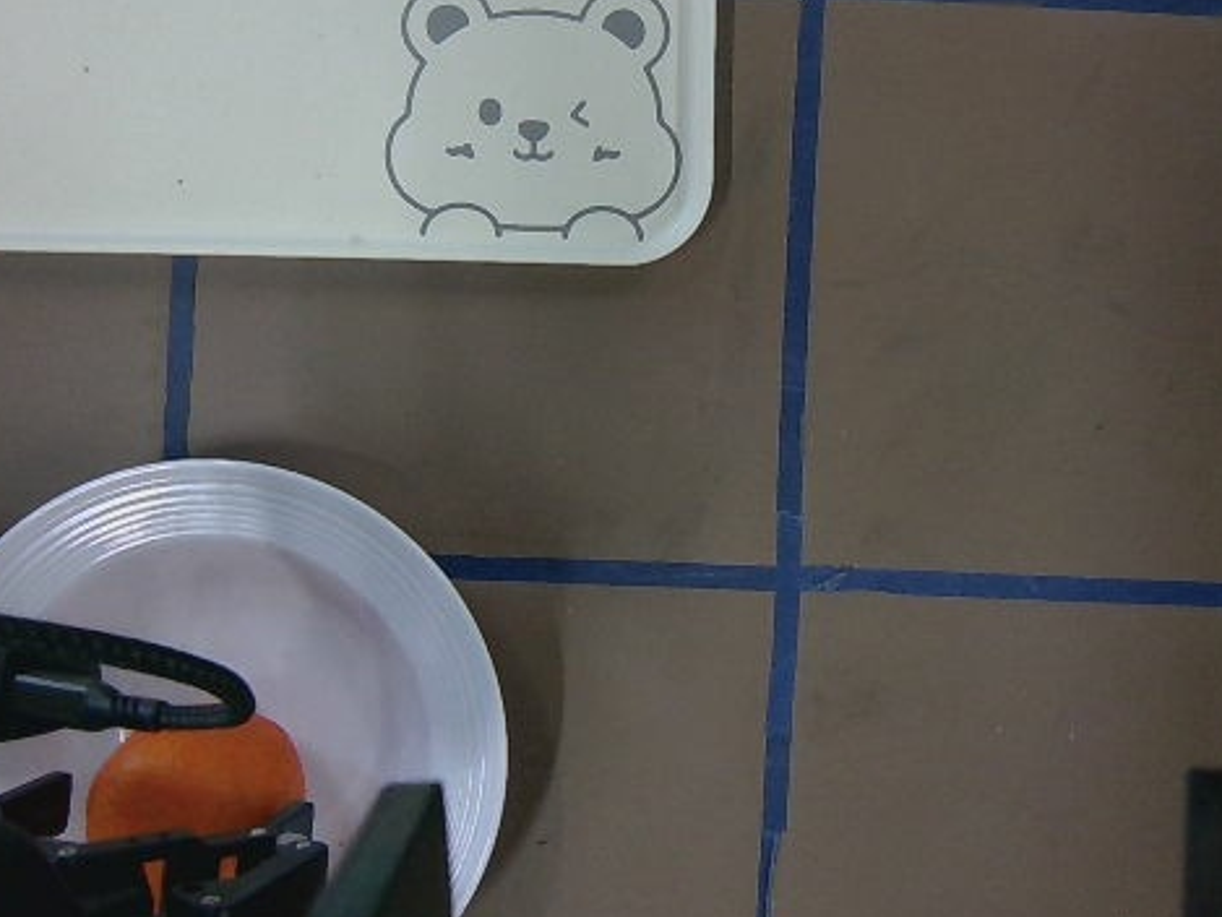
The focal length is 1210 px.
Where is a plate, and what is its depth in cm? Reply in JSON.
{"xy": [248, 564], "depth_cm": 46.5}
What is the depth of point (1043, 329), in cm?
49.1
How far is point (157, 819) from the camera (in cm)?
41.6
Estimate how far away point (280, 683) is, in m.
0.480
